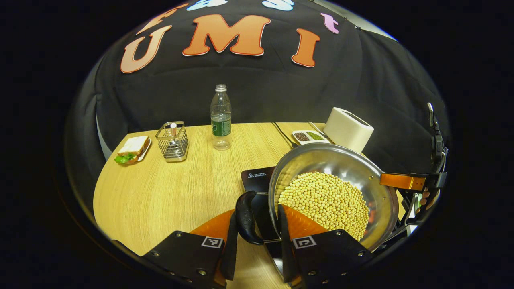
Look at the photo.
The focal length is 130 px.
Q1. How wide does the plastic bottle measure?
A1. 6.3 cm.

